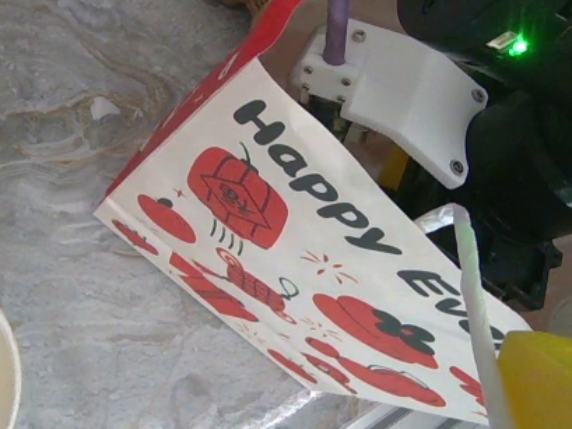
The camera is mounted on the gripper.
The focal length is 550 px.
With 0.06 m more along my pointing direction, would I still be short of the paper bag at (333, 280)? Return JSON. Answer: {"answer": true}
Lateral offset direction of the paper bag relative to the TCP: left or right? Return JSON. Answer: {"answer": "right"}
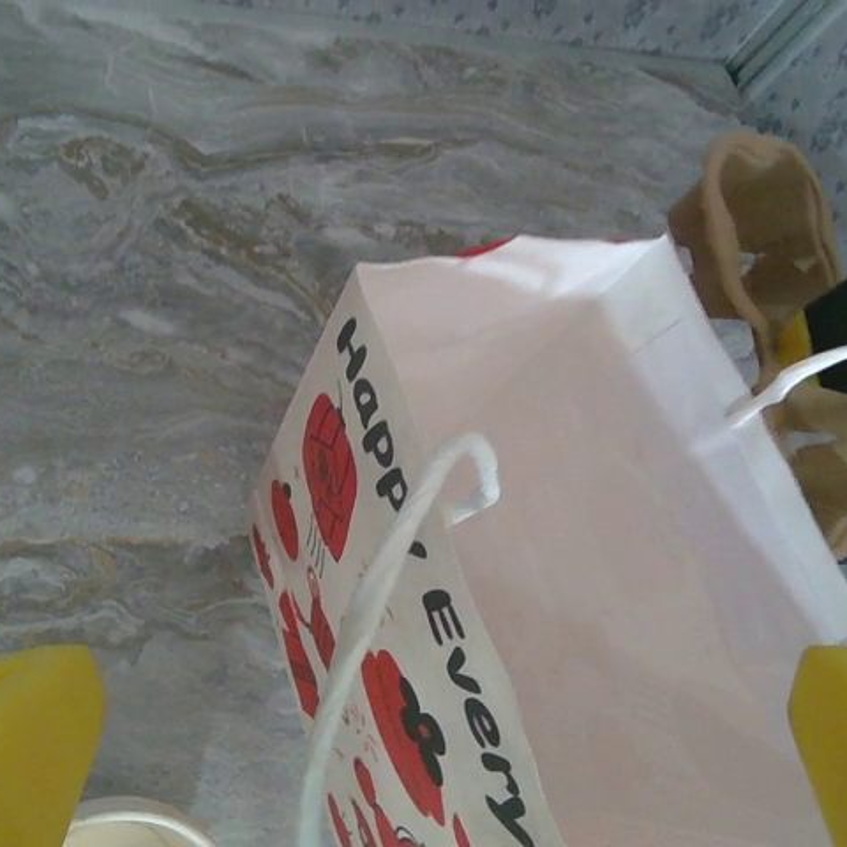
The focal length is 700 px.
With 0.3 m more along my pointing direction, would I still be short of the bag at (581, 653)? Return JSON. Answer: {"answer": false}
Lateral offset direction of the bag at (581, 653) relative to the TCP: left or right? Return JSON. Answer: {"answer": "right"}
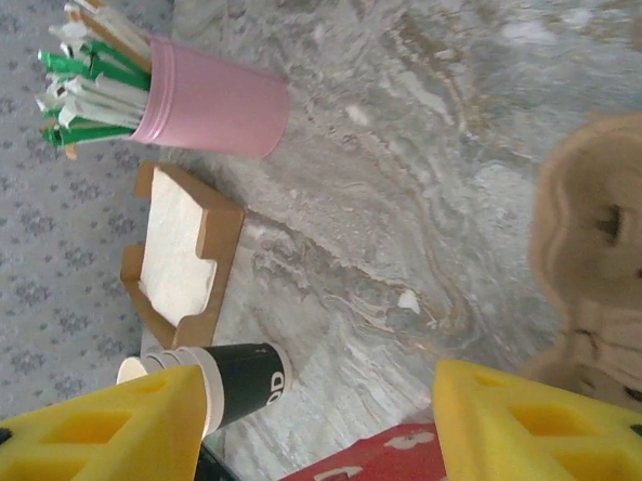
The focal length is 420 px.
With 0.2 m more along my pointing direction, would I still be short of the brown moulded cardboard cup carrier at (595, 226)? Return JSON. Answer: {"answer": false}
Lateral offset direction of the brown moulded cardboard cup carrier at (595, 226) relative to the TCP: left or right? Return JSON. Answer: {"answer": "right"}
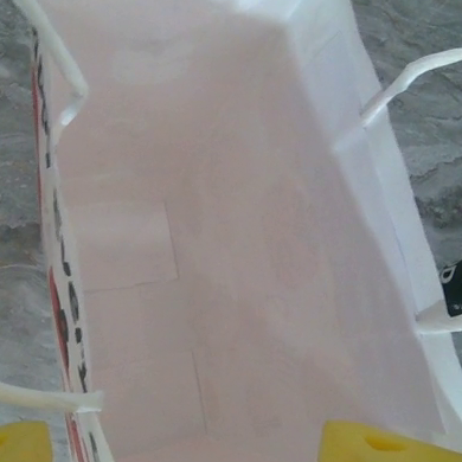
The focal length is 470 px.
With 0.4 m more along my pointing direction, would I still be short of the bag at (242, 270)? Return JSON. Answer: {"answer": false}
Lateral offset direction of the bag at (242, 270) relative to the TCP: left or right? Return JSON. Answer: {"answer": "right"}
